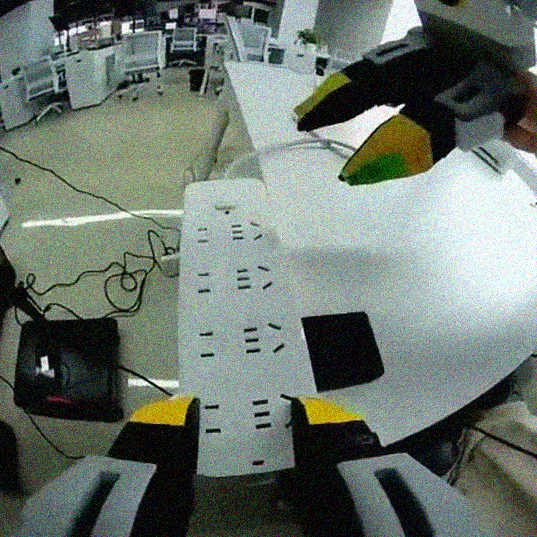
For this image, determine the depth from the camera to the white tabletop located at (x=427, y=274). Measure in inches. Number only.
8.4
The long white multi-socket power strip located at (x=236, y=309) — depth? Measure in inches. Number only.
6.1
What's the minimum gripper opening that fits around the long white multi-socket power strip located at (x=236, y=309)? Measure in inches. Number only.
2.8
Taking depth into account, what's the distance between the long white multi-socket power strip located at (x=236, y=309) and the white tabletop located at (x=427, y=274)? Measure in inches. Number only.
7.7
